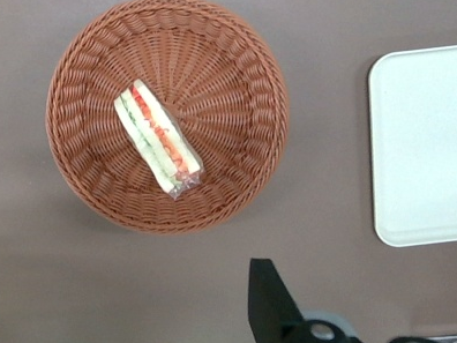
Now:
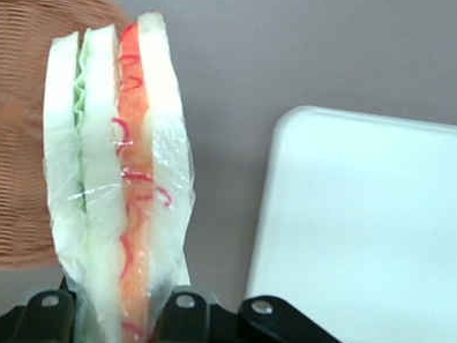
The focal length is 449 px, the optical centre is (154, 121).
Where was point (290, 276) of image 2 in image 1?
[403, 186]
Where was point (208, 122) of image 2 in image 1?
[313, 85]
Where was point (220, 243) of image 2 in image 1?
[343, 174]
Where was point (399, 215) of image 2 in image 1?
out of view
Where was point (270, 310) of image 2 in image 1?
on the gripper
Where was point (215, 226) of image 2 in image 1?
[336, 163]
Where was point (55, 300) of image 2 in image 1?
on the gripper
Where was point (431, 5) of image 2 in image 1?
out of view
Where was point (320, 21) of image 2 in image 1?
out of view
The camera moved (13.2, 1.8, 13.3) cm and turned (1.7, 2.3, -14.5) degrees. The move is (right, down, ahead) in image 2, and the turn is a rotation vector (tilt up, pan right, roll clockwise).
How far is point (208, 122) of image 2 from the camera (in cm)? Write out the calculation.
Same point in image 1: (313, 85)
Lens distortion: small
With the camera's turn undone = (313, 85) rotated by (-1.7, -2.3, 14.5) degrees = (295, 137)
Disparity in x = 295 − 208 = 87 px
Pixels from centre = 295 − 154 = 141 px
Depth = (focal length × move right − pixels from centre × move ahead) / disparity = (449 × 13.2 − 141 × 13.3) / 87 = (5926.8 − 1875.3) / 87 = 4051.5 / 87 = 46.6 cm
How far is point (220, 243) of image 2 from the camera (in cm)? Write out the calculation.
Same point in image 1: (343, 174)
Lens distortion: small
With the camera's turn undone = (343, 174) rotated by (-1.7, -2.3, 14.5) degrees = (303, 230)
Disparity in x = 303 − 220 = 83 px
Pixels from centre = 303 − 154 = 149 px
Depth = (focal length × move right − pixels from centre × move ahead) / disparity = (449 × 13.2 − 149 × 13.3) / 83 = (5926.8 − 1981.7) / 83 = 3945.1 / 83 = 47.5 cm
